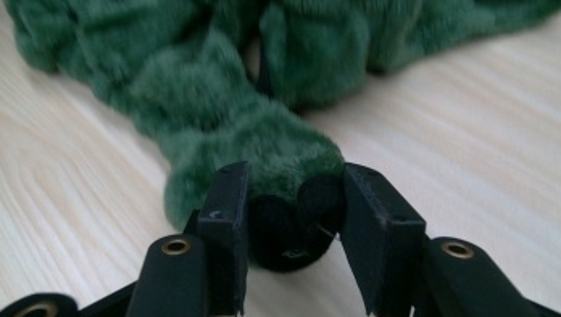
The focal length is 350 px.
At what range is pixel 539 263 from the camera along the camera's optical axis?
141mm

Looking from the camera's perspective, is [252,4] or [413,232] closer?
[413,232]

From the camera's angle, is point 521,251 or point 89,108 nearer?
point 521,251

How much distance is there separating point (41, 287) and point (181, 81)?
110mm

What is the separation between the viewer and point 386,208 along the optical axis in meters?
0.077

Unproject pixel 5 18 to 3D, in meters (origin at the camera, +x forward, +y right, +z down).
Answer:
(0.235, -0.193, -0.098)

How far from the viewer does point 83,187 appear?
0.168 meters

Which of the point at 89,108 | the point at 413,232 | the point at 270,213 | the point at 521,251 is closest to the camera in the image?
the point at 413,232

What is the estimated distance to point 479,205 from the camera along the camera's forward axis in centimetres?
15.4

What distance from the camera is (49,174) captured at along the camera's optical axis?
0.568ft

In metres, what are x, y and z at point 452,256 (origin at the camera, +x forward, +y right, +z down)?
(0.067, 0.032, 0.018)

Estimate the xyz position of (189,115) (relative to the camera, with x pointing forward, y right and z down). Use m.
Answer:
(0.155, -0.041, -0.019)

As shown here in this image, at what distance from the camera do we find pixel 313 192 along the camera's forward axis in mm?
95

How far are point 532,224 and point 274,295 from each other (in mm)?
110

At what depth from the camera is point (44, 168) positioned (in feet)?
0.574

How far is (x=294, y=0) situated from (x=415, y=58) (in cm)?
7.9

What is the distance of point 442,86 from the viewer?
0.184 m

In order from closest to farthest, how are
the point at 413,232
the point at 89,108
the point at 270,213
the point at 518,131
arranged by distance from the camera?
the point at 413,232 < the point at 270,213 < the point at 518,131 < the point at 89,108

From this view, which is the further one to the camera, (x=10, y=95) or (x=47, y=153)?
(x=10, y=95)

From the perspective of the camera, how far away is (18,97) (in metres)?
0.199

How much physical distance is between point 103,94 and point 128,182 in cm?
4.7

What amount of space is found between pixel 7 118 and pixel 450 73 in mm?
247

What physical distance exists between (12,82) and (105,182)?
10.4 centimetres
